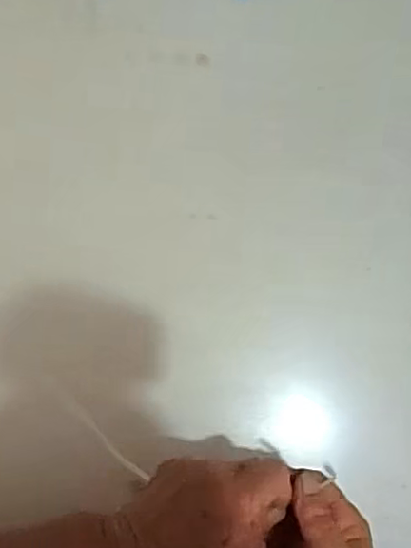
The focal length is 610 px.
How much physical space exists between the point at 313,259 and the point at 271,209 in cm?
5.3

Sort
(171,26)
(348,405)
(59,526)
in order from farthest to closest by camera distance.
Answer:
(171,26)
(348,405)
(59,526)

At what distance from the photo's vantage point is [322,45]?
525mm

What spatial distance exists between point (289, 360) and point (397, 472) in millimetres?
121

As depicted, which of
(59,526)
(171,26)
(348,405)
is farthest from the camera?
(171,26)

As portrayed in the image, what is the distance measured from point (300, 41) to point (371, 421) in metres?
0.316

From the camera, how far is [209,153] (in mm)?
517

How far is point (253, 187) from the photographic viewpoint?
20.15 inches

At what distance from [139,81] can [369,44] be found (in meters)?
0.192

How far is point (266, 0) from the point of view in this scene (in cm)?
53.4

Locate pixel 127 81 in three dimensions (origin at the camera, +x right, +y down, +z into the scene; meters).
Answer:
(-0.062, -0.153, 0.521)

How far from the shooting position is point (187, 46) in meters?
0.529

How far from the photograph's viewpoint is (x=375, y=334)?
0.484m

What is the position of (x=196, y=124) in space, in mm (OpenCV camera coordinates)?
(-6, -120, 520)

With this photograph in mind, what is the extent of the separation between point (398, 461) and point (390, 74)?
314 mm

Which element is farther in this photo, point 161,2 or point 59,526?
point 161,2

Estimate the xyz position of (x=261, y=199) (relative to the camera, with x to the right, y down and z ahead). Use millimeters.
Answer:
(47, -59, 512)

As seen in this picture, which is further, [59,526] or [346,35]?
[346,35]

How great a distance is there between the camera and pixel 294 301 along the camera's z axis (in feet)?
1.650

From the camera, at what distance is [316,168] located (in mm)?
511

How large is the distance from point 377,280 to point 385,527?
0.195m

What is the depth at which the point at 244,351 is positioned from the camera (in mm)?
499
